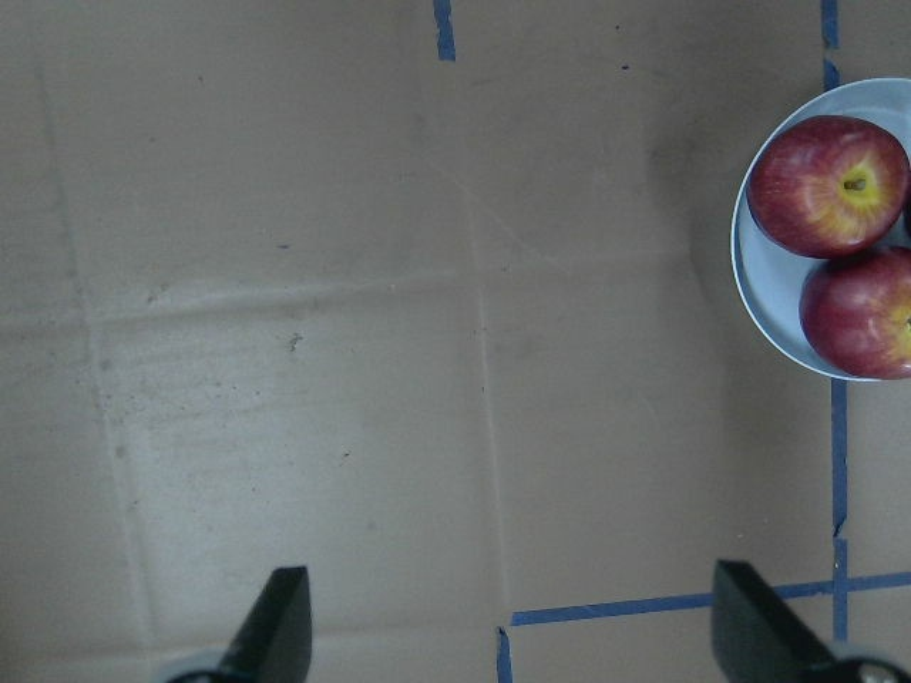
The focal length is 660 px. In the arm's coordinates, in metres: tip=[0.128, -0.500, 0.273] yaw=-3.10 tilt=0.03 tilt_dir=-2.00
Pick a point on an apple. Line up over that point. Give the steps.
Apple: at (827, 185)
Where the gripper would land: (474, 399)
Error right in the picture ≈ 0.188 m
Error up in the picture ≈ 0.122 m
Picture right, in the arm's axes = (cos(yaw), sin(yaw)) = (cos(-3.10), sin(-3.10)) = (-0.999, -0.042)
Picture up, in the arm's axes = (-sin(yaw), cos(yaw)) = (0.042, -0.999)
Move = error right × picture right + error up × picture up = 0.188 × (-0.999, -0.042) + 0.122 × (0.042, -0.999) = (-0.183, -0.130) m
New position = tip + move = (0.128, -0.500) + (-0.183, -0.130) = (-0.055, -0.630) m
Length of the move = √((-0.183)² + (-0.130)²) = 0.224 m
Already lined up (within 0.02 m)? 0.224 ≥ 0.02, so no
